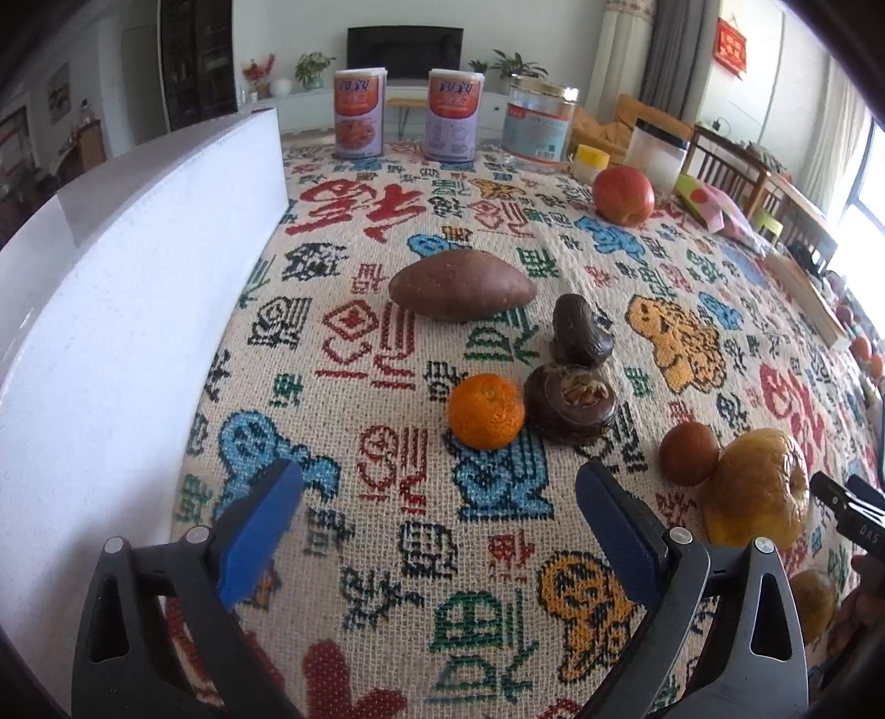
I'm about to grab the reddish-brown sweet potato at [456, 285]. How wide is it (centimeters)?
I'd say 3.7 centimeters.
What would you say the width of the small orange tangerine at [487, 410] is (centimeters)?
About 3.1 centimeters.
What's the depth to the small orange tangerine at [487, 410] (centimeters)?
13.0 centimeters, roughly.
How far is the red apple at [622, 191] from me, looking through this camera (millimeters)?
Roughly 267 millimeters from the viewpoint.
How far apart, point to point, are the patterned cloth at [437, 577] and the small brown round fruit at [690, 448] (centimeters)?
It's about 12.3 centimeters.
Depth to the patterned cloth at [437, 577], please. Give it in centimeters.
It's about 10.8 centimeters away.
